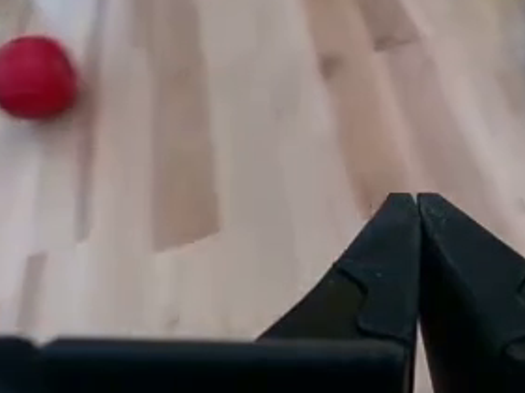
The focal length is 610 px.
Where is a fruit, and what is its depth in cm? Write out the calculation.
Location: (30, 70)
Opposite edges: (32, 36), (32, 118)
Size in pixels = 118 - 36 = 82 px
True size: about 6.2 cm
Depth = focal length * true size / size in pixels = 610 * 6.2 / 82 = 46.1 cm
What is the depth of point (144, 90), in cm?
48.3
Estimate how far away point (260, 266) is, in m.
0.366
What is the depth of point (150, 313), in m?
0.360
